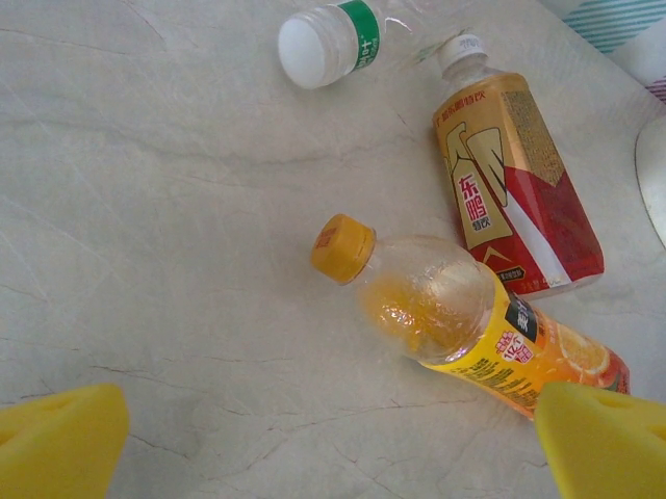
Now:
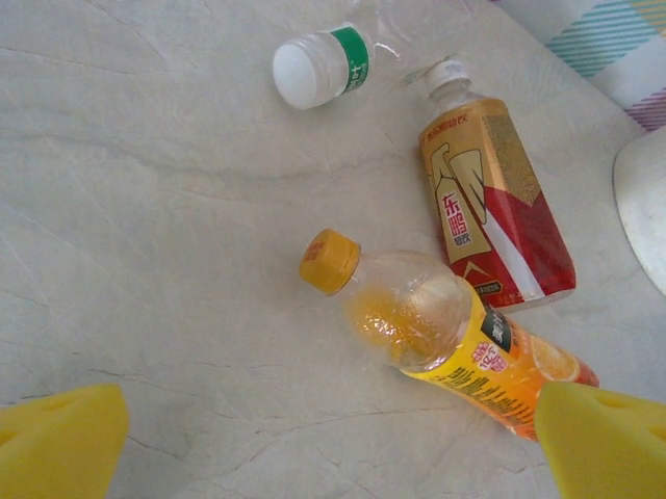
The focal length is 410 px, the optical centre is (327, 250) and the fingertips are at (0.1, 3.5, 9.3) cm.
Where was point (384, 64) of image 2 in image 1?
[396, 40]
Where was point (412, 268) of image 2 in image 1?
[431, 254]
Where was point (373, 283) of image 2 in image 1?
[389, 270]
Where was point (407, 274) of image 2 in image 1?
[425, 261]
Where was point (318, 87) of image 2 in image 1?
[327, 65]
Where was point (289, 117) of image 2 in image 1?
[296, 98]
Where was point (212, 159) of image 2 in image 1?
[216, 143]
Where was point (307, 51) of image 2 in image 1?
[315, 26]
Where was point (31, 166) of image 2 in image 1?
[25, 154]
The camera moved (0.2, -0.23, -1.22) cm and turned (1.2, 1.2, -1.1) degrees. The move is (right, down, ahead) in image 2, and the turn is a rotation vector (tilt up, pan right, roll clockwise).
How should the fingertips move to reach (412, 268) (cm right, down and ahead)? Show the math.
Match in image 1: (431, 254)
Lens distortion: small
Without the rotation = (431, 254) rotated by (-1.2, -1.2, 1.1) degrees = (422, 264)
Disparity in x = 422 − 412 = 10 px
Pixels from centre = 422 − 327 = 95 px
Depth = (focal length × move right − pixels from centre × move ahead) ÷ disparity = (410 × 0.2 − 95 × (-1.22)) ÷ 10 = (82 − (-115.9)) ÷ 10 = 197.9 ÷ 10 = 19.8 cm
Right of the camera = (x − centre x) × depth ÷ focal length = (412 − 327) × 19.8 ÷ 410 = 4.1 cm
Down from the camera = (y − centre y) × depth ÷ focal length = (268 − 250) × 19.8 ÷ 410 = 0.9 cm
From the fingertips = (right, down, depth) − fingertips = (4.1, 0.9, 19.8) − (0.1, 3.5, 9.3) = (4.0, -2.6, 10.5) cm
Would the fingertips close on that exact spot? no
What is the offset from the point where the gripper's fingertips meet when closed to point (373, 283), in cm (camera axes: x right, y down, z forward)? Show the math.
Match in image 1: (389, 270)
Lens distortion: small
Without the rotation = (389, 270) rotated by (-1.2, -1.2, 1.1) degrees = (380, 280)
Disparity in x = 380 − 373 = 7 px, too small to triangulate
Depth ≈ 20.2 cm
Right of the camera = (x − centre x) × depth ÷ focal length = (373 − 327) × 20.2 ÷ 410 = 2.3 cm
Down from the camera = (y − centre y) × depth ÷ focal length = (283 − 250) × 20.2 ÷ 410 = 1.6 cm
From the fingertips = (right, down, depth) − fingertips = (2.3, 1.6, 20.2) − (0.1, 3.5, 9.3) = (2.2, -1.9, 10.9) cm
Would the fingertips close on that exact spot? no
